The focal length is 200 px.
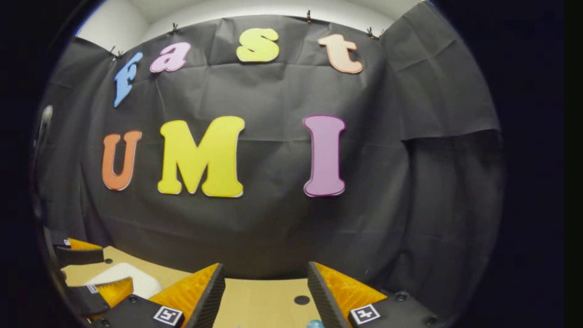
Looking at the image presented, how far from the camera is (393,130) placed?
830mm

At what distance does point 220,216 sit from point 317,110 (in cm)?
58.2

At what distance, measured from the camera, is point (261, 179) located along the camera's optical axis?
717 millimetres

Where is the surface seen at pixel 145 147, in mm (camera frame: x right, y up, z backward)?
(-606, 106, -700)

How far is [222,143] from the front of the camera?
2.350 ft

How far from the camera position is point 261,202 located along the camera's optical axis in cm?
70.7

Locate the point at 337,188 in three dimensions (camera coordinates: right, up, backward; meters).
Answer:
(0.173, -0.098, -0.746)

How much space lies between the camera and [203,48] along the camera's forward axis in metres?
0.735

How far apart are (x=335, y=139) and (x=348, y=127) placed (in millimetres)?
82

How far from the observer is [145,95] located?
69.7cm

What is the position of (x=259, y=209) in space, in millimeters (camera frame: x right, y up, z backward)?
(-112, -182, -704)

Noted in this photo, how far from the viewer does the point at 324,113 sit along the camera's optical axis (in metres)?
0.761

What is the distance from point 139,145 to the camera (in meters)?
0.697

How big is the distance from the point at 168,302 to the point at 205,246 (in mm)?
743

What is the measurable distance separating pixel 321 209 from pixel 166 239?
65.7cm

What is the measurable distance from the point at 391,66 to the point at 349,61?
0.917 ft

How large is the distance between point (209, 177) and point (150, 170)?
0.910 ft

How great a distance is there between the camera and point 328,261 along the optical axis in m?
0.743
